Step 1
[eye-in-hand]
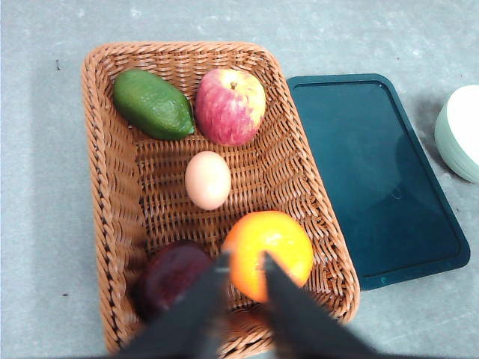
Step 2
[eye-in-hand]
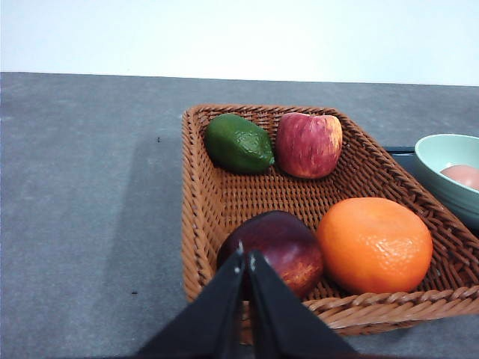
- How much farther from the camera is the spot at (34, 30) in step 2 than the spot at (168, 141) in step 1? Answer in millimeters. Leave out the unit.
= 245
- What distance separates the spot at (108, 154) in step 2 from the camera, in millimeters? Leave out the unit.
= 412
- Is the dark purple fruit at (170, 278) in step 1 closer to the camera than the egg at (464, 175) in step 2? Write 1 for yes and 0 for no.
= 1
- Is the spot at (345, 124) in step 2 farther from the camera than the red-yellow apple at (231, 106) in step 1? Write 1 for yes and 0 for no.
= 1
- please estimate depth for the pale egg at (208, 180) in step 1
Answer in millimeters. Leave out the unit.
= 308
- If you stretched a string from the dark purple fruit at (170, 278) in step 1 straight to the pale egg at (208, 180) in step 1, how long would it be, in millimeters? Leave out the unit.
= 96
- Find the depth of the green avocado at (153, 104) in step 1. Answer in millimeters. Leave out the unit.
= 317
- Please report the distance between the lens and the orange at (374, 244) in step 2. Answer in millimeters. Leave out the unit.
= 216
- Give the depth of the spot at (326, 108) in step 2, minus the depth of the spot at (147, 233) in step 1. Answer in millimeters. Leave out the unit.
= 104
